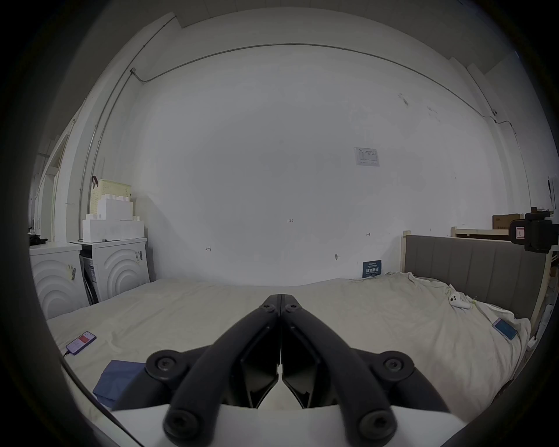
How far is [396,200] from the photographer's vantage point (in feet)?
3.850

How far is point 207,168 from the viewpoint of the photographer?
1.217 metres

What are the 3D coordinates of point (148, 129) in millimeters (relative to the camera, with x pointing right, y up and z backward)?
(-1479, 1062, -1250)

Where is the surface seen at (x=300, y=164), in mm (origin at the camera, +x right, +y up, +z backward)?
(154, 455, -1198)

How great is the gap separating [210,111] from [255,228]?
46.20 inches

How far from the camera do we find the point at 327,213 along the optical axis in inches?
46.88

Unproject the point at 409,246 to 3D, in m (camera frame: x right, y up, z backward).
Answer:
(0.996, -0.177, -1.011)

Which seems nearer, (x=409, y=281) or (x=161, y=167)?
(x=409, y=281)

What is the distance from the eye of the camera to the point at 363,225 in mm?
1182

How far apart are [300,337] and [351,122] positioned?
160.0 centimetres

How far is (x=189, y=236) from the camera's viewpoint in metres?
1.222

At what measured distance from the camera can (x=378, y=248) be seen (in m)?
1.174

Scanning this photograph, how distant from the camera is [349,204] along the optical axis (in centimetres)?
118.7

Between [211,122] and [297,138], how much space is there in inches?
30.93

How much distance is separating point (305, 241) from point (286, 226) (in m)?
0.181

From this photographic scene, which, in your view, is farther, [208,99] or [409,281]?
[208,99]

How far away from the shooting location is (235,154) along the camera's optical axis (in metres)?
1.210

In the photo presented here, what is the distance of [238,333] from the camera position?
0.065 meters

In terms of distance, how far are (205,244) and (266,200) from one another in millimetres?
591

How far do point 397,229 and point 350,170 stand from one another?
645mm

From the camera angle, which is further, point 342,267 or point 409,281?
point 342,267
